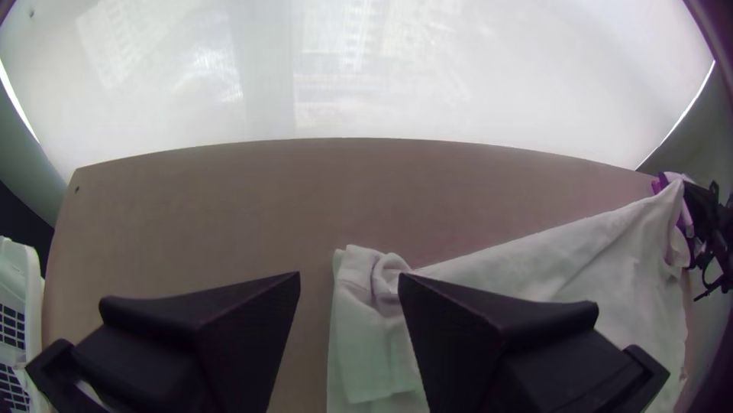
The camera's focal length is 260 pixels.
how far away is point (x=299, y=336) from the camera in this shot
approx. 12.5 cm
Need to know if point (x=331, y=331) is further from the camera than point (x=156, y=161).
no
Work out how far point (x=400, y=257) is from point (x=331, y=331).
approx. 5.6 cm
Could you estimate how far point (x=240, y=162) is from the camera?
approx. 17.1 cm
